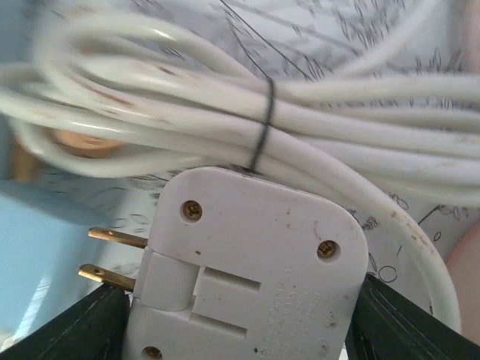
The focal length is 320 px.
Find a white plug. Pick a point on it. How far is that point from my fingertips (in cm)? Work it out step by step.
Where the fingertips would meet: pixel (238, 297), depth ≈ 9.5 cm
White plug: pixel (253, 239), depth ≈ 8.1 cm
Forward = object depth - fingertip depth = 8.1 - 9.5 = -1.4 cm
Right of the fingertips ≈ 0.3 cm
Down from the fingertips ≈ -2.0 cm
Total distance = √(forward² + right² + down²) = √((-1.4)² + 0.3² + (-2.0)²) = 2.5 cm
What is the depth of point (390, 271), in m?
0.12
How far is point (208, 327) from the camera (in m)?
0.08
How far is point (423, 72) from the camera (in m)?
0.12
